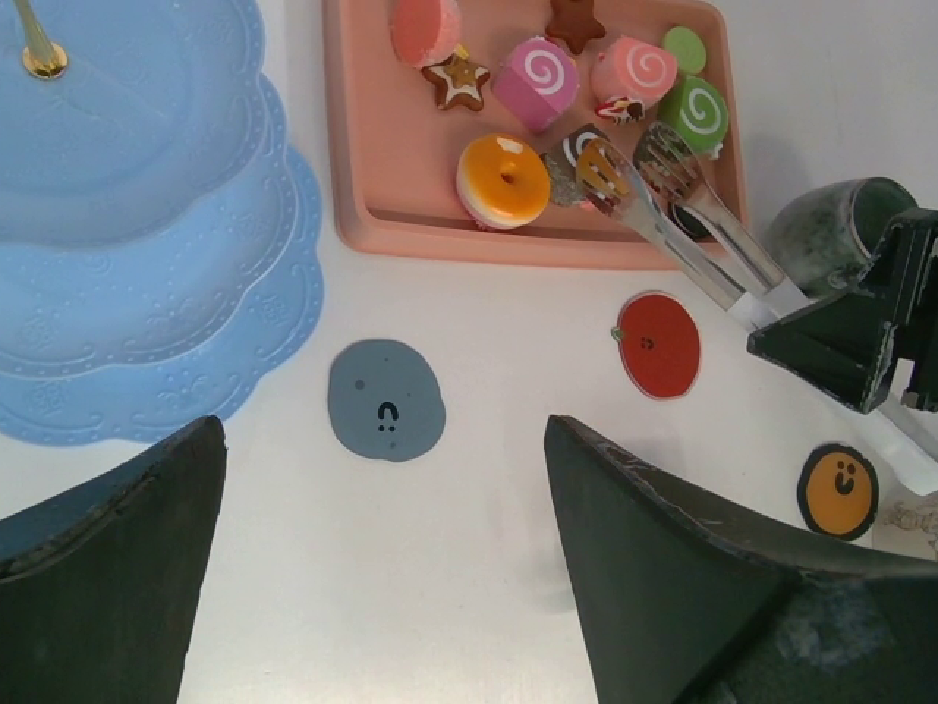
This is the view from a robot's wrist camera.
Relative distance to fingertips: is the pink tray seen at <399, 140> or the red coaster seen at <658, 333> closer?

The pink tray

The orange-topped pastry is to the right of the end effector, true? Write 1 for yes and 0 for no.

1

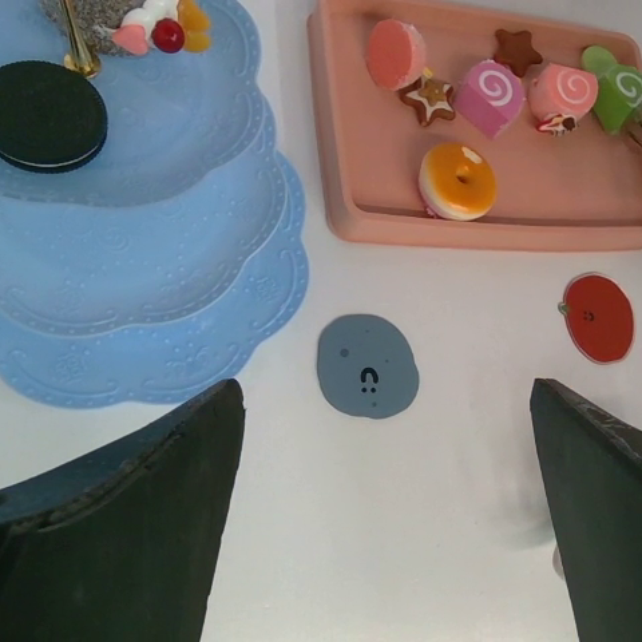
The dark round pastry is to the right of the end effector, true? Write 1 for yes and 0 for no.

0

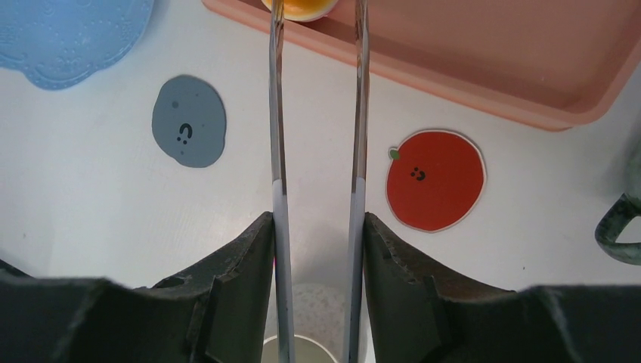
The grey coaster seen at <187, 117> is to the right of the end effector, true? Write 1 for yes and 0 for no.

0

